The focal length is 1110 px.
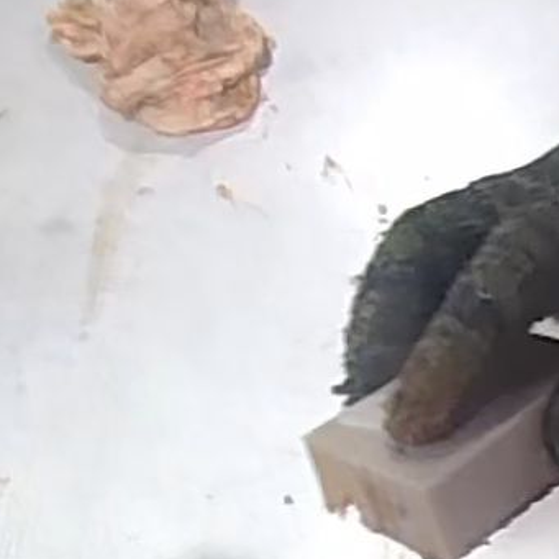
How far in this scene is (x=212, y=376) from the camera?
0.55 metres

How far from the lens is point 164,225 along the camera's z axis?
2.007ft

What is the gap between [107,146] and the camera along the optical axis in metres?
0.66

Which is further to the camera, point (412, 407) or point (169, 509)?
point (169, 509)

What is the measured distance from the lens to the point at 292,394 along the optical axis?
1.744ft

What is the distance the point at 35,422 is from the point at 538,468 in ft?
1.10

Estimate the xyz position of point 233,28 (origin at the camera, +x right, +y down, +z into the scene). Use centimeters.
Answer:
(-2.7, -14.9, 66.8)

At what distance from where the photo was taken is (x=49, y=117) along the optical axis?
2.235 ft

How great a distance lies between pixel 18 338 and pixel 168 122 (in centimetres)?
15.7

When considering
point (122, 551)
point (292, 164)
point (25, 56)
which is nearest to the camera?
point (122, 551)

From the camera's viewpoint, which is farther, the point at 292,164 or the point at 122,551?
the point at 292,164

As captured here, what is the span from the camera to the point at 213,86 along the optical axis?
2.144 ft

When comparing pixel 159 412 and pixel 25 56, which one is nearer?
pixel 159 412

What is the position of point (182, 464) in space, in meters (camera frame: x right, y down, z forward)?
(-0.045, 0.087, 0.520)

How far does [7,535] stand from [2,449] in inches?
1.85

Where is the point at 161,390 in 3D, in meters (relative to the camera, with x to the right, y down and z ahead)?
(-0.058, 0.055, 0.548)

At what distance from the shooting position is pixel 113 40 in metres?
0.67

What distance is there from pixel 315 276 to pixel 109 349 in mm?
112

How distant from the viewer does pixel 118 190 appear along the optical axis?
0.64m

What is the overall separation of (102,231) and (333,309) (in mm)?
142

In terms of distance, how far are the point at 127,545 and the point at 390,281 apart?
250mm

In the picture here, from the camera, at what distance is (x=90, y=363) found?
1.856 ft

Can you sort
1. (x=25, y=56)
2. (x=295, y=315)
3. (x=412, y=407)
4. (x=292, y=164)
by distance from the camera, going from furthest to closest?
(x=25, y=56) > (x=292, y=164) > (x=295, y=315) > (x=412, y=407)
